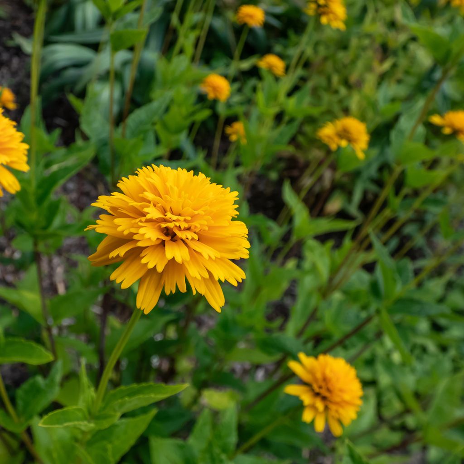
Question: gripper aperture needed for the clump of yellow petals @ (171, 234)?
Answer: about 7.2 cm

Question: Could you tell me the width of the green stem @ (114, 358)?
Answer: about 0.4 cm

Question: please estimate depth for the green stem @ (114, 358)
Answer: about 28.9 cm

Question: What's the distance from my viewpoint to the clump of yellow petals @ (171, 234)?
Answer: about 28.0 cm

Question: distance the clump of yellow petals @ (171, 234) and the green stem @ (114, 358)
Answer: about 6.4 cm

